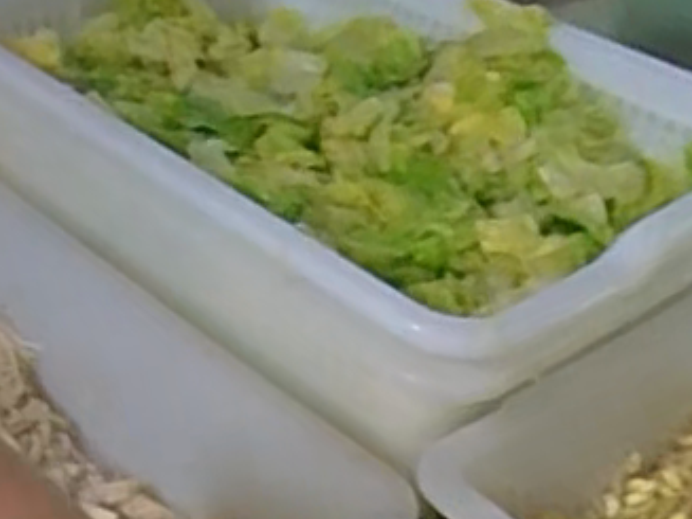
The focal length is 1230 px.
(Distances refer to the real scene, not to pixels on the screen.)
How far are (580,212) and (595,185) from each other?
0.017 m

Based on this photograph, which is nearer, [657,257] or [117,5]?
[657,257]

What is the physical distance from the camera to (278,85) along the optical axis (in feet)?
2.607

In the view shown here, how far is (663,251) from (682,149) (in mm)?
209

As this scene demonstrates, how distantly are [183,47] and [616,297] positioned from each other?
1.217 feet

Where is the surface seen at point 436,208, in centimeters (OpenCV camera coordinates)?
(4.8, -2.7, 67.8)

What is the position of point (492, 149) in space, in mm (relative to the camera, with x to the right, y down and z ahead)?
(83, -64, 732)

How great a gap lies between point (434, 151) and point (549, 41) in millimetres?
116

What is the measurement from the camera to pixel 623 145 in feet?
2.429

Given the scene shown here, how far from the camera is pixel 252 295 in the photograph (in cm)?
56.8

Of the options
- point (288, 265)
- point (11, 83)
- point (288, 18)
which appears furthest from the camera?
point (288, 18)

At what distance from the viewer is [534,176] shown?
687 millimetres

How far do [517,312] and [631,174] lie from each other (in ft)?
0.730

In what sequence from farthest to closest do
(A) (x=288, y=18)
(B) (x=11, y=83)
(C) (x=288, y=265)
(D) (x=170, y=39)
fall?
(A) (x=288, y=18) → (D) (x=170, y=39) → (B) (x=11, y=83) → (C) (x=288, y=265)

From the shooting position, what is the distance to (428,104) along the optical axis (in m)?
0.754

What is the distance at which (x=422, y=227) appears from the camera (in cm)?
66.1

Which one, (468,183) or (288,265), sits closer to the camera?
(288,265)

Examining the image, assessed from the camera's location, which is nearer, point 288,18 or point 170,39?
point 170,39

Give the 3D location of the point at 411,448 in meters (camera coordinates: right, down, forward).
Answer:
(0.027, 0.080, 0.530)

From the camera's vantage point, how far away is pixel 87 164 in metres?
0.616

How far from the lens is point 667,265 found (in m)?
0.569

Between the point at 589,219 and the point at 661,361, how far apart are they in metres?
0.089

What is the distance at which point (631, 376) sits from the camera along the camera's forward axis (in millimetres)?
615
